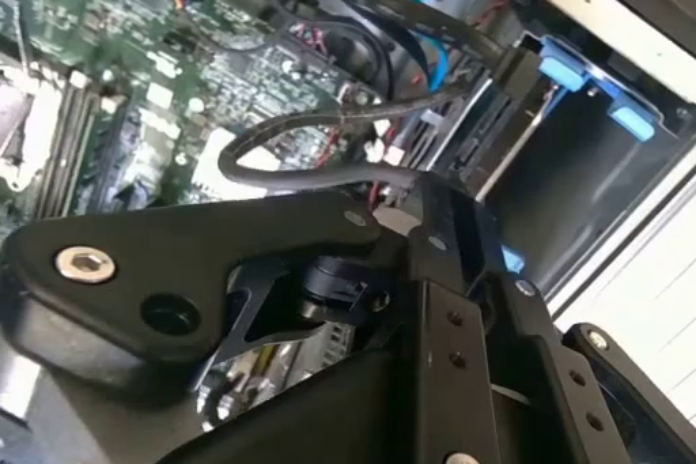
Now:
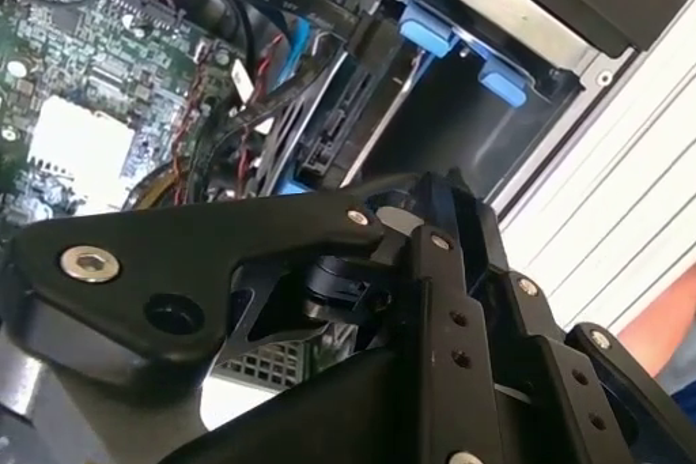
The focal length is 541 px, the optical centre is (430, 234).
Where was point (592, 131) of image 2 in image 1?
out of view
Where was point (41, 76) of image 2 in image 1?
[213, 111]
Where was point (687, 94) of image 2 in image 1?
out of view
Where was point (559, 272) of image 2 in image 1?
[671, 331]
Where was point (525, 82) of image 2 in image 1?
[653, 117]
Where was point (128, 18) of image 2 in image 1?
[288, 63]
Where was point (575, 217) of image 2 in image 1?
[692, 272]
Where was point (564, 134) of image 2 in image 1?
[692, 169]
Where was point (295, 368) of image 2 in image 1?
hidden
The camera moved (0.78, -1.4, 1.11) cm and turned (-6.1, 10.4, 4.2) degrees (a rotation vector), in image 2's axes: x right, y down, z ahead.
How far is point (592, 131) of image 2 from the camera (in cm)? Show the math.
Match in image 1: out of view, so can't triangulate
Depth ~ 37.2 cm
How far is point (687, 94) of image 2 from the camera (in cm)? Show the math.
Match in image 1: out of view, so can't triangulate
Depth ~ 36.2 cm
